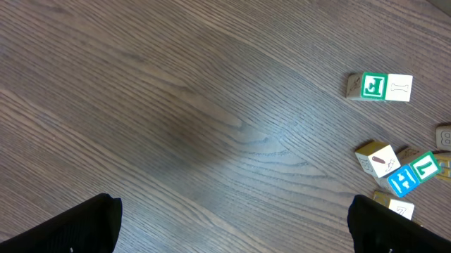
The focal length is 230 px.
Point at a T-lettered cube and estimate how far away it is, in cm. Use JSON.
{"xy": [376, 155], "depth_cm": 27.0}
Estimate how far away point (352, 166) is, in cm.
30.2
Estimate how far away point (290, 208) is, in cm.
30.3
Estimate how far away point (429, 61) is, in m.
0.296
